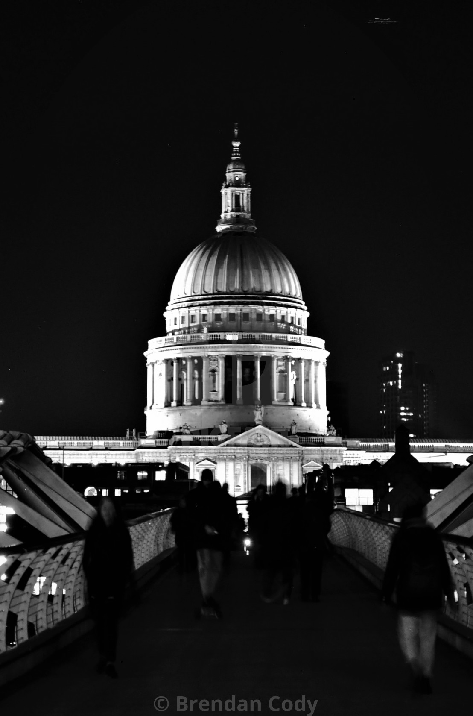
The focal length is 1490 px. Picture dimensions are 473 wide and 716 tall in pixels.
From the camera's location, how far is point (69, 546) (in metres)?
23.6

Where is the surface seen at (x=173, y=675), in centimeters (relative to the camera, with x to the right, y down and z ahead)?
(-80, 402, 1889)

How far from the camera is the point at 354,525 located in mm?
48030

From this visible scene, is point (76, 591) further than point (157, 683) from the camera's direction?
Yes

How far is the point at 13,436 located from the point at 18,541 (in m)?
2.65

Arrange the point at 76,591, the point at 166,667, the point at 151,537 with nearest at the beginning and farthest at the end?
the point at 166,667, the point at 76,591, the point at 151,537

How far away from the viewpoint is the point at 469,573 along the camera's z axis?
71.7ft

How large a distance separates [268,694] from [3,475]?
19.8m

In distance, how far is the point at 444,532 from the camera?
2378cm

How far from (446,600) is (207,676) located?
9.34 metres

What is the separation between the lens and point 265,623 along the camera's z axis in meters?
25.6

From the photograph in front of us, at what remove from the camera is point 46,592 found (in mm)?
21684

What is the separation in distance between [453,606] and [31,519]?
13.9 metres

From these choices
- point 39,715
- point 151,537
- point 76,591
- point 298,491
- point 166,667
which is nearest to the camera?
point 39,715

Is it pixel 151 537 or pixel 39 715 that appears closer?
pixel 39 715

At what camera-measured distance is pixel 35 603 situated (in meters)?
22.1

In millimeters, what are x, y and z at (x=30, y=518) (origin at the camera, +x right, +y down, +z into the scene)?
(-4725, 3687, 34214)

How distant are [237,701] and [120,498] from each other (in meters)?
62.5

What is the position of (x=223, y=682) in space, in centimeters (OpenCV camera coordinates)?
(-17, 398, 1831)

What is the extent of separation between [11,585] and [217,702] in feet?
11.2

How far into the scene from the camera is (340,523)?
188 feet

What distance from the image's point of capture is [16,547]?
19106mm

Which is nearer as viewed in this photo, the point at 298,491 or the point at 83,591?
the point at 83,591
